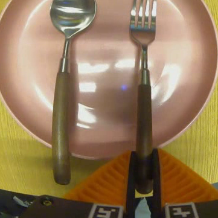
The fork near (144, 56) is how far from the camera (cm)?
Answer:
~15.9 cm
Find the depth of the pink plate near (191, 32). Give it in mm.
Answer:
~162 mm
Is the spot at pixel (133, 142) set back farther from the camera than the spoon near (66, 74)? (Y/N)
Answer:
Y
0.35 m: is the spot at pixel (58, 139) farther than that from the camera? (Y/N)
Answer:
N
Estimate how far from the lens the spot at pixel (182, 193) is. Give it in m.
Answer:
~0.086 m
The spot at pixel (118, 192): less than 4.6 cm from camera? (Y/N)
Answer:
N
